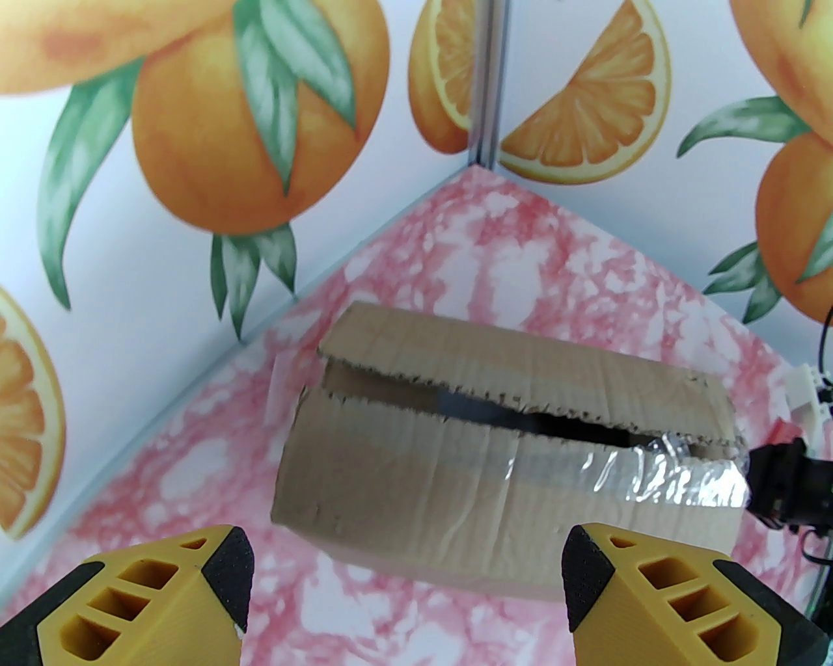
Would moving the gripper 0.03 m in its pointing direction leave it still before the tape at (651, 481)? Reply YES or NO.
Answer: YES
How far sideways must you move the gripper to be aligned with the tape at (651, 481)? Roughly is fine.
Answer: 0.12 m to the right
